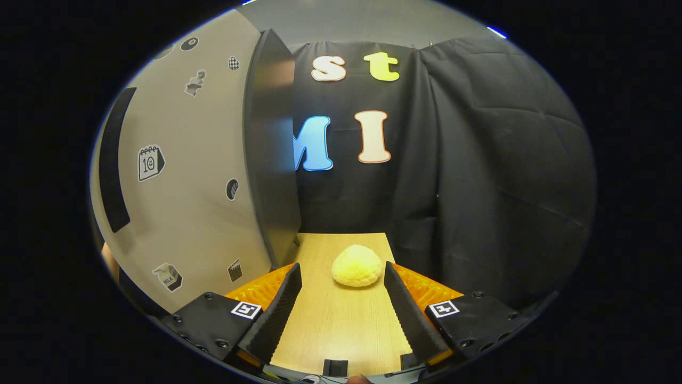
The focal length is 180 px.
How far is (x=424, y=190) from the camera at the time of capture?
2.666ft

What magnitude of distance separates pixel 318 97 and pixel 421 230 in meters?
1.006

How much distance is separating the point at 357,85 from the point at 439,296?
1.045 m

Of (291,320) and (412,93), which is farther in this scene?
(412,93)

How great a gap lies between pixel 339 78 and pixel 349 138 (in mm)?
442

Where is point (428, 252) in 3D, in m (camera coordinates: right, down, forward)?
(0.499, 0.371, 0.849)

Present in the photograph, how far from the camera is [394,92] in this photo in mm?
768

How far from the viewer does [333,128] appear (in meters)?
0.808

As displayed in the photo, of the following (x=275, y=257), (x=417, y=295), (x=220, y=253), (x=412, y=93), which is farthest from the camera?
(x=412, y=93)

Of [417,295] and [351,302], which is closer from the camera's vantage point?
[417,295]

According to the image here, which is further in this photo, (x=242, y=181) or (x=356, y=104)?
(x=356, y=104)

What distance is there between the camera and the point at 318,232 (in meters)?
0.906

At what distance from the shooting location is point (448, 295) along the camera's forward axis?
7.5 centimetres

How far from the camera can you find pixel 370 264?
440mm

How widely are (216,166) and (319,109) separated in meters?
0.726

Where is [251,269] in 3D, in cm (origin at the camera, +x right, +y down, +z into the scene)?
(-20.8, 19.1, 31.7)

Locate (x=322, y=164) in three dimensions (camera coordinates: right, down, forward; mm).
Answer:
(-100, -180, 839)

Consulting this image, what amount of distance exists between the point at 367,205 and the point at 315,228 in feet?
1.022

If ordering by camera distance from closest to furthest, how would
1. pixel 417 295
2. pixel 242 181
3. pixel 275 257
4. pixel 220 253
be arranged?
pixel 417 295, pixel 220 253, pixel 242 181, pixel 275 257

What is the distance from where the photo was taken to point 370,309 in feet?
1.197

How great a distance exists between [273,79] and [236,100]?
0.217m

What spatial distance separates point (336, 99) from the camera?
780mm

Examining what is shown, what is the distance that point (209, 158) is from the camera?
211mm
